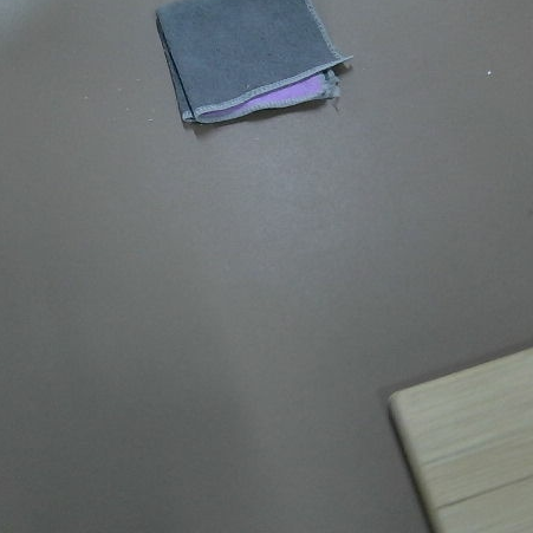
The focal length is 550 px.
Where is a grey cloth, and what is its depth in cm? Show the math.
Location: (242, 37)
Edges: (171, 77), (327, 35)
Span in pixels = √((327 − 171)² + (77 − 35)²) = 162 px
Real span ≈ 13.0 cm
Depth = focal length × real span ÷ span in pixels = 550 × 13.0 ÷ 162 = 44.1 cm
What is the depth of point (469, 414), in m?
0.313
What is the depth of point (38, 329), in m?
0.357
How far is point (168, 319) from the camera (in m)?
0.357
